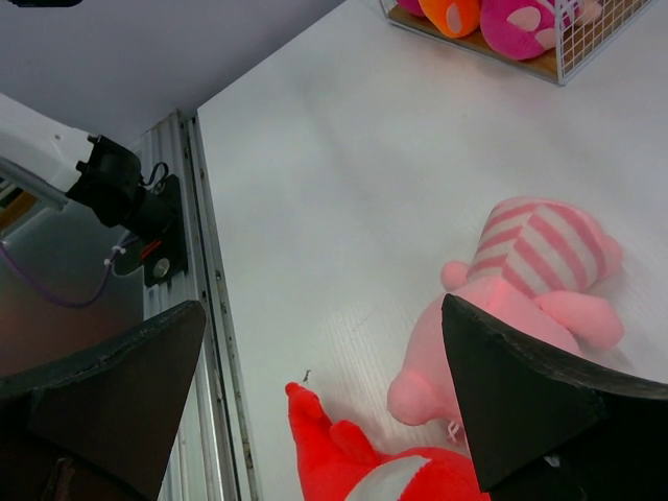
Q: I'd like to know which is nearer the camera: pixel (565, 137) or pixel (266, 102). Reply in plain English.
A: It's pixel (565, 137).
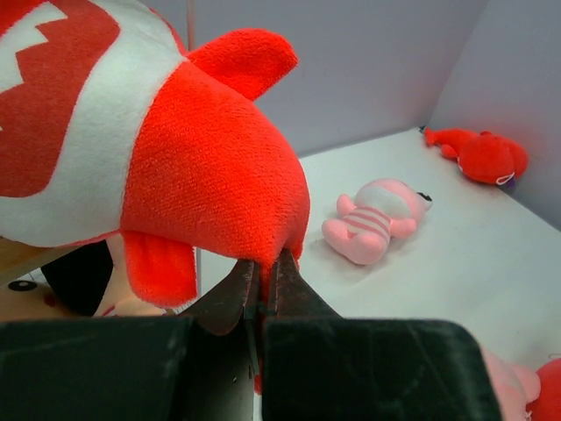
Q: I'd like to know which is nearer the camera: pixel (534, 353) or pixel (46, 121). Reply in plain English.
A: It's pixel (46, 121).
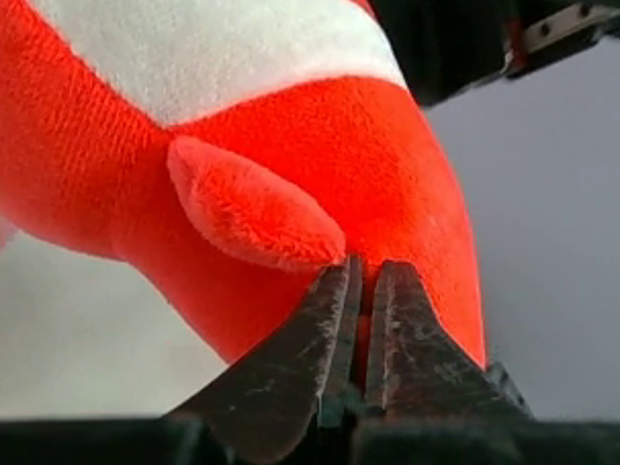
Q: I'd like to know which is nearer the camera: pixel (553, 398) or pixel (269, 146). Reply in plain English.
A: It's pixel (269, 146).
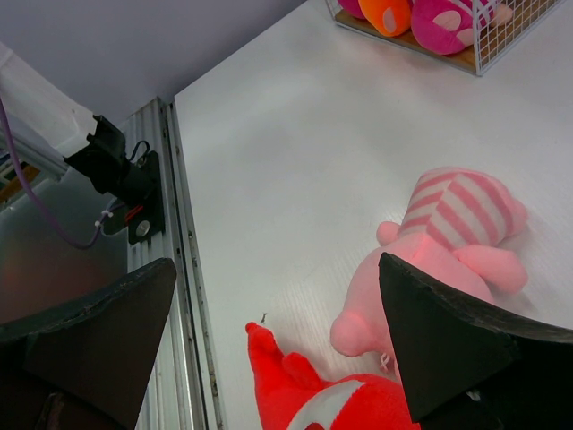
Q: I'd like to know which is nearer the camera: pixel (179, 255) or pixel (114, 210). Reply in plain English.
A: It's pixel (179, 255).
